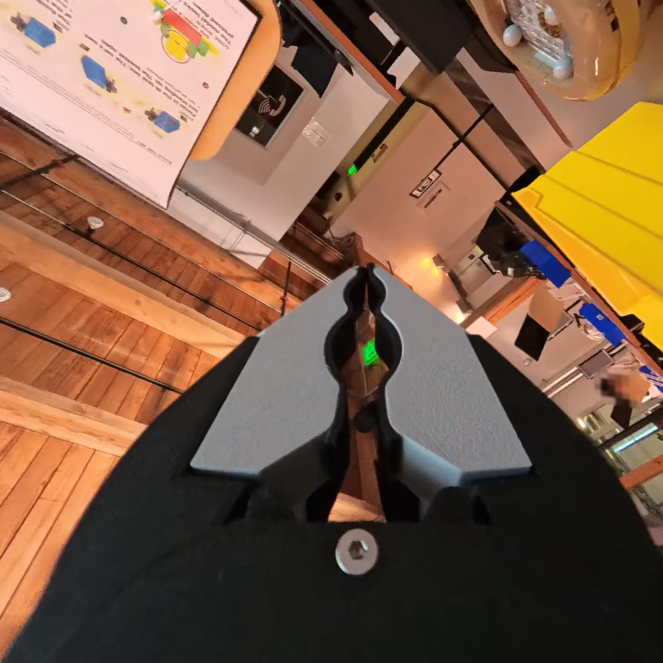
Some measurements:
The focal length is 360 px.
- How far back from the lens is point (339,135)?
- About 4154 mm.
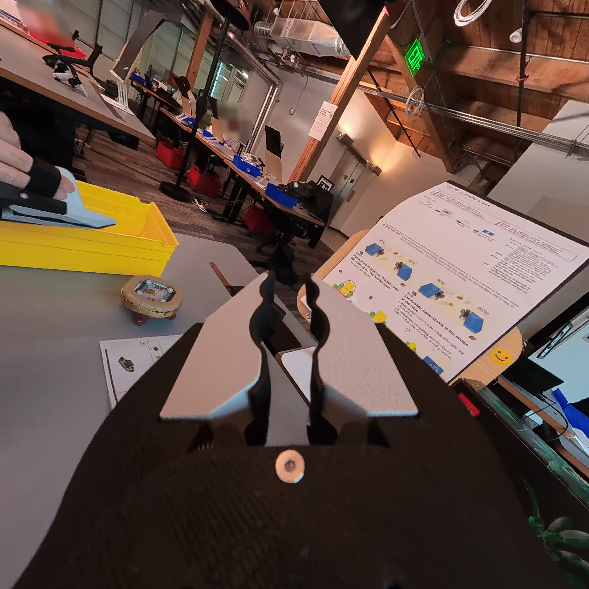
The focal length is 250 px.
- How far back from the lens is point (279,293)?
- About 2487 mm.
